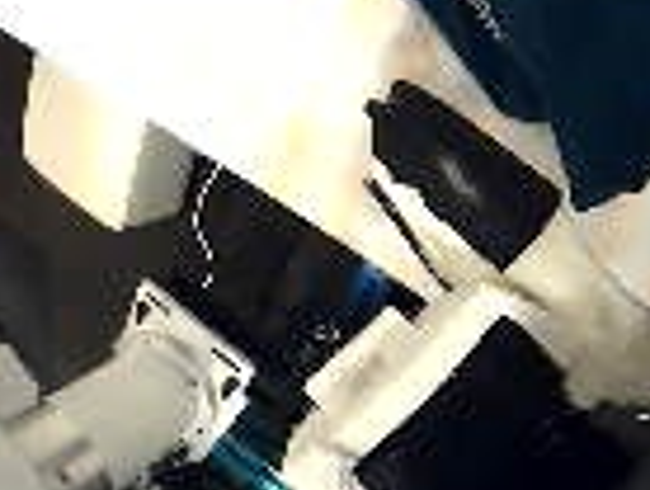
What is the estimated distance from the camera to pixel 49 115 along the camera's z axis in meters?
0.842

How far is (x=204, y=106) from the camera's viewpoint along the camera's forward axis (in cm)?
31.7

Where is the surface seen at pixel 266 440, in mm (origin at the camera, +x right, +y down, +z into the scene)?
(-44, 181, 313)

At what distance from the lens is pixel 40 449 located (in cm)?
18.0

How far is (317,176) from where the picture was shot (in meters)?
0.304

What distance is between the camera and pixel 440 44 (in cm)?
25.0

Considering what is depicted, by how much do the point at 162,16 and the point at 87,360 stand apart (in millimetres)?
1828

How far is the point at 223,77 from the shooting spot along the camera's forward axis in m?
0.303

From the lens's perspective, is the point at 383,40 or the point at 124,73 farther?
the point at 124,73

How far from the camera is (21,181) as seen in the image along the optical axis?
148.4 cm

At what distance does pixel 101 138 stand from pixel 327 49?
0.805 meters

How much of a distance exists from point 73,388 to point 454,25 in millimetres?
408

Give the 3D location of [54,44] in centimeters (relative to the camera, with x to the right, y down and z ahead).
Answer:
(-37.5, -28.7, 35.7)

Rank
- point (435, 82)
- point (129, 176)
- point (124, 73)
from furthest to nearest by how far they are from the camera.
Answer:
point (129, 176), point (124, 73), point (435, 82)

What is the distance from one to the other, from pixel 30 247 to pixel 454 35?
7.127ft

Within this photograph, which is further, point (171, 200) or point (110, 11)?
point (171, 200)

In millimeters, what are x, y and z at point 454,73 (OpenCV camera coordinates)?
(104, -123, 253)

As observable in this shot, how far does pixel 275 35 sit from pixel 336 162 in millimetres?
125

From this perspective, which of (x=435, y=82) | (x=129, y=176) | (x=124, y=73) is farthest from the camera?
(x=129, y=176)

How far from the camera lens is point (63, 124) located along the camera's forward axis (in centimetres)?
83.1

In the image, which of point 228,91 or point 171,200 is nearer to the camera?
point 228,91

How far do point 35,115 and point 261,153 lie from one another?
1.098 m

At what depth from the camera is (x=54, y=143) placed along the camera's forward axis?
0.860 m
